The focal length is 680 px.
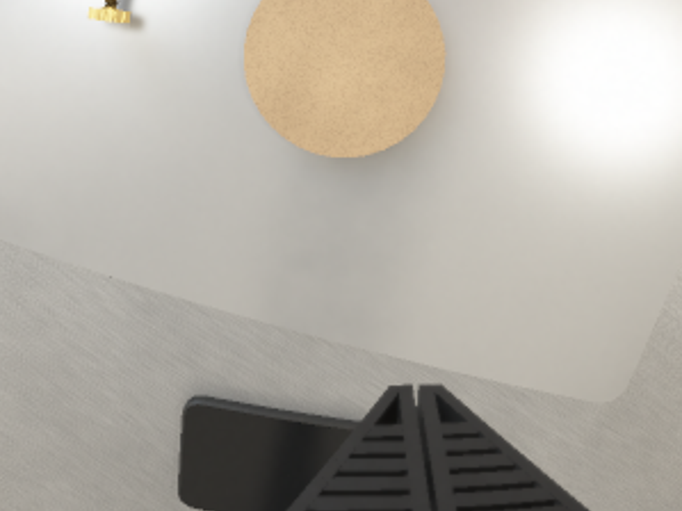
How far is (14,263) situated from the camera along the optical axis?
32.2cm

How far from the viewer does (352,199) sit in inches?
12.04

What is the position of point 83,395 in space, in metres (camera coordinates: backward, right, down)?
(-0.344, -0.139, 0.078)

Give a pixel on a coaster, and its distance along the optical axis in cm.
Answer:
[345, 58], 28.2 cm

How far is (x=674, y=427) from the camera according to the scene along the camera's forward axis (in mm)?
343

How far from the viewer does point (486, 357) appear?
0.33 m

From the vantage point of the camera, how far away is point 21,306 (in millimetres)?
329

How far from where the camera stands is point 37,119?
0.30 metres

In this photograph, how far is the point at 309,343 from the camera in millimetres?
330

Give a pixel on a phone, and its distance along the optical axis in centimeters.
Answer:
[252,455], 34.2 centimeters

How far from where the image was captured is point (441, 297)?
1.049ft
